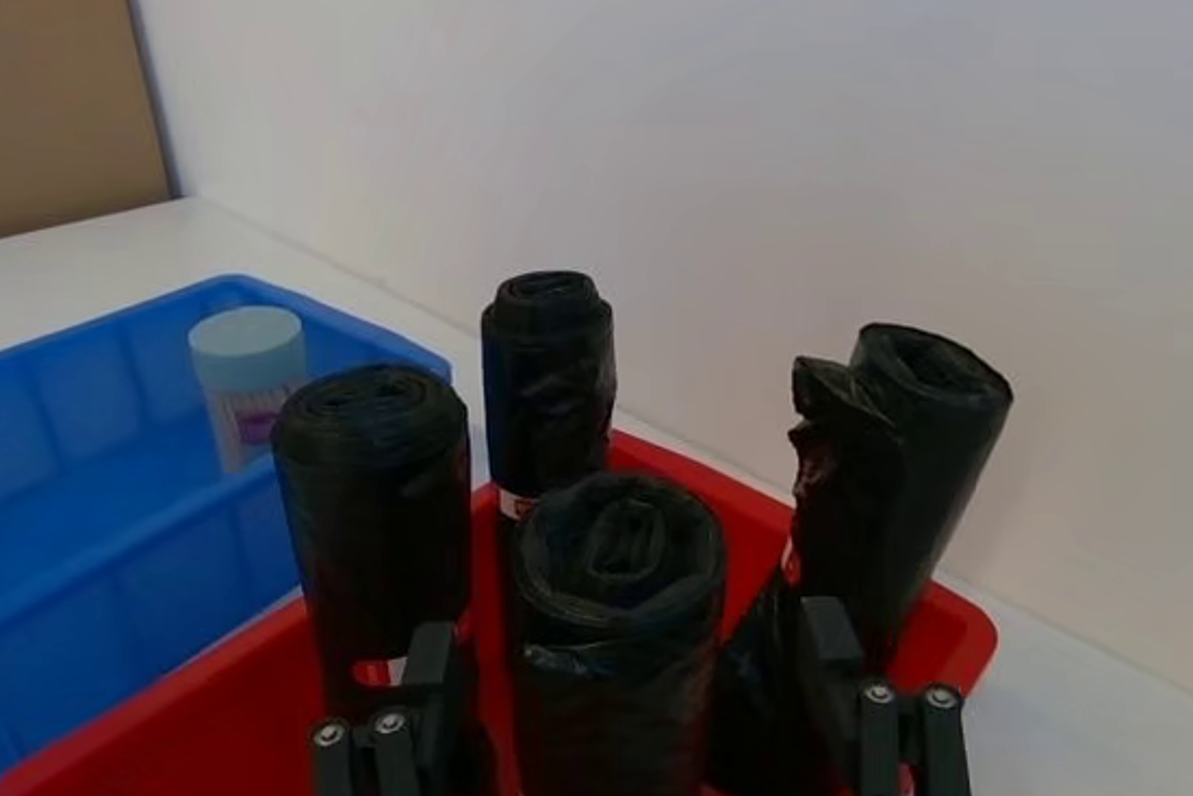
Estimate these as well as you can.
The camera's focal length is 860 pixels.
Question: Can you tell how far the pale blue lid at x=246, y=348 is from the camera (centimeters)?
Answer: 38.3

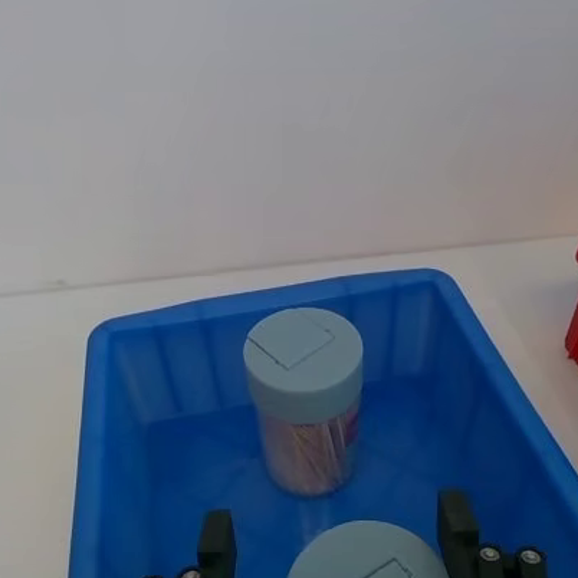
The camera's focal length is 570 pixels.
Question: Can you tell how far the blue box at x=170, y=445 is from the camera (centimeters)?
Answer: 28.4

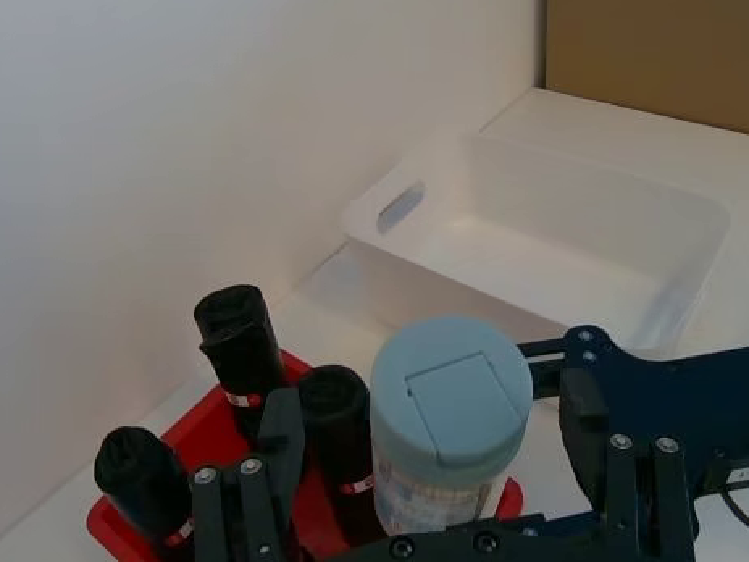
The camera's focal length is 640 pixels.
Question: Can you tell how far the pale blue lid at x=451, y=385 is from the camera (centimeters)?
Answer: 18.6

